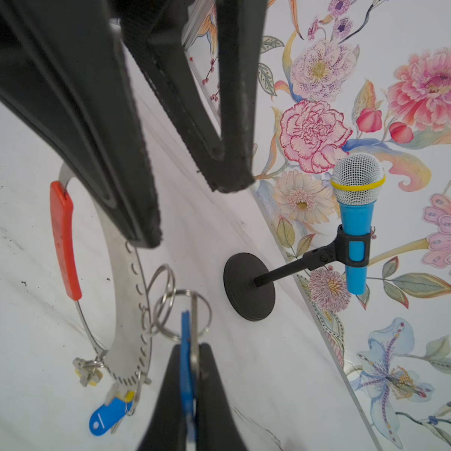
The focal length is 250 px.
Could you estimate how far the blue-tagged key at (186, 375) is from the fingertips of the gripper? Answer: 2.0 centimeters
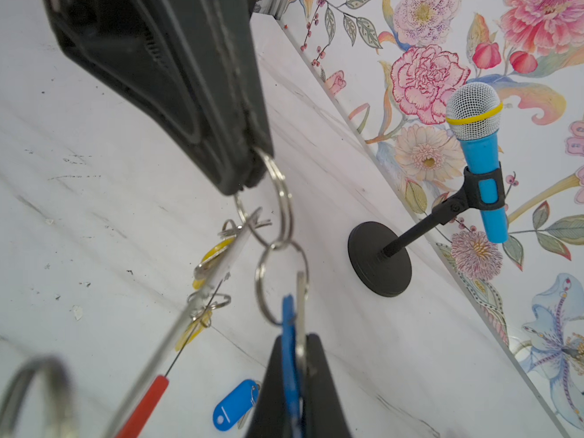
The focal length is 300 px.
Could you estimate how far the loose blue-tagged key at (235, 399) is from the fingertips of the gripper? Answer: 25.4 centimeters
